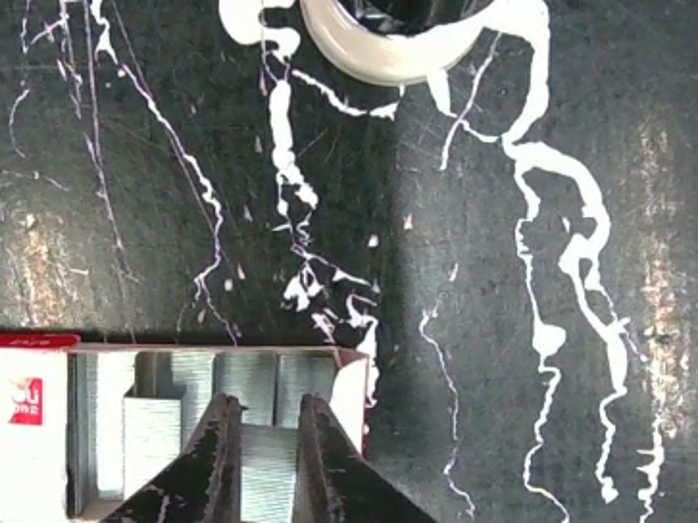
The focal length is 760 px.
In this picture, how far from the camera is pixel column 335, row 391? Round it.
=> roughly 16 centimetres
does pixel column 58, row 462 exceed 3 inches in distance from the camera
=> yes
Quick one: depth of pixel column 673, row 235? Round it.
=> roughly 16 centimetres
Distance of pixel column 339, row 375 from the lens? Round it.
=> roughly 16 centimetres
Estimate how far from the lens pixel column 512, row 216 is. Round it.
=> roughly 16 centimetres
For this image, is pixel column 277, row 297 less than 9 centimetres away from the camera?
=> no
